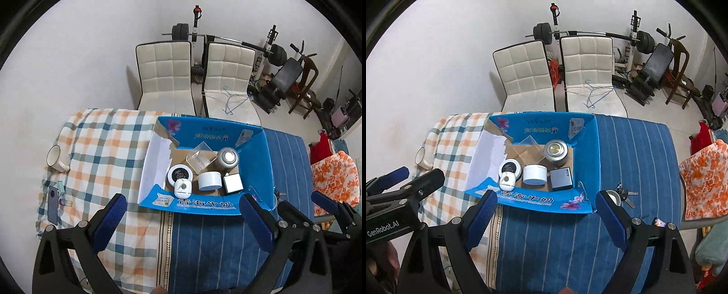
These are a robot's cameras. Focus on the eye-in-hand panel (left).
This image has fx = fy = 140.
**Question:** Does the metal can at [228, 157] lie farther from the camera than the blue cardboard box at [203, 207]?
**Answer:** Yes.

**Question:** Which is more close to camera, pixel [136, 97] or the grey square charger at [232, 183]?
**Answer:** Comparing pixel [136, 97] with the grey square charger at [232, 183], the nearer to the camera is the grey square charger at [232, 183].

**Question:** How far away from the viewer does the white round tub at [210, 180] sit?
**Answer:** The distance between the camera and the white round tub at [210, 180] comes out to 14.2 inches.

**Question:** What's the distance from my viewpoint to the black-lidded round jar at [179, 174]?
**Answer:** The image puts the black-lidded round jar at [179, 174] at a depth of 15.7 inches.

